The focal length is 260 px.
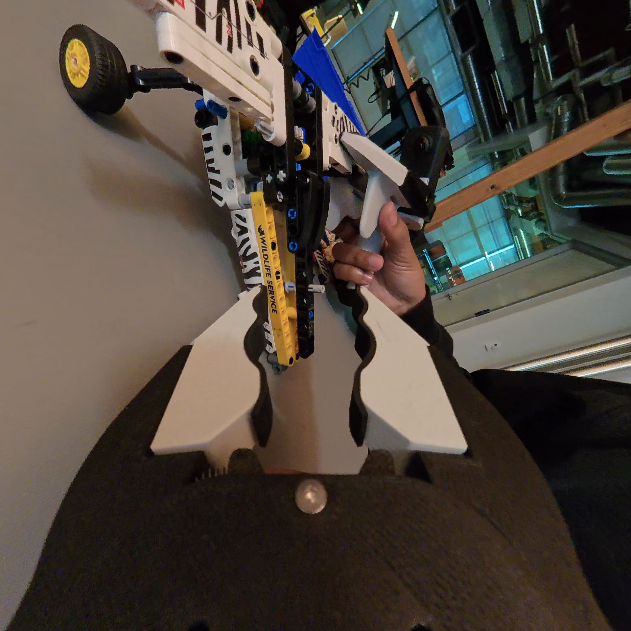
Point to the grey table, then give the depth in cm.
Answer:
(85,239), 10.9 cm

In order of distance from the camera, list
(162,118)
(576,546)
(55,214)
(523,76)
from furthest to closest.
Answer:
(523,76) > (576,546) > (162,118) > (55,214)

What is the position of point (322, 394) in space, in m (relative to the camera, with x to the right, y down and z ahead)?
(0.006, 0.067, 0.223)

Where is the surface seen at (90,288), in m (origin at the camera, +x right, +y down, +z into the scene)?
(-0.089, -0.011, 0.105)

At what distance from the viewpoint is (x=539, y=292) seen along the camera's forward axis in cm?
291.9

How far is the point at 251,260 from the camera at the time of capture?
0.15 metres

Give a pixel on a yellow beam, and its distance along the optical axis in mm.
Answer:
(273, 273), 146 mm

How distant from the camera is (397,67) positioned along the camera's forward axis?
4.485 feet

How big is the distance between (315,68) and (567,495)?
2.070ft

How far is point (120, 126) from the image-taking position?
0.15 meters

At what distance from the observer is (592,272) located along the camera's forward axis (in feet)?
9.04

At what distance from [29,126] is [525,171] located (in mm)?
3225

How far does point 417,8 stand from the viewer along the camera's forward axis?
15.843ft

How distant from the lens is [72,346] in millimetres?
93

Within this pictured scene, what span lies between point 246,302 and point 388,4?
24.976 ft

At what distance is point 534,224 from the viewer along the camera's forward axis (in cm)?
466.7

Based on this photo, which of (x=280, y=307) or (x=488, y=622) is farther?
(x=280, y=307)

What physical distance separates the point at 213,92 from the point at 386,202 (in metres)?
0.16

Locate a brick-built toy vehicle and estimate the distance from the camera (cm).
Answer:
(235,58), 9.1 cm

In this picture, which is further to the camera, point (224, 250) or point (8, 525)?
point (224, 250)
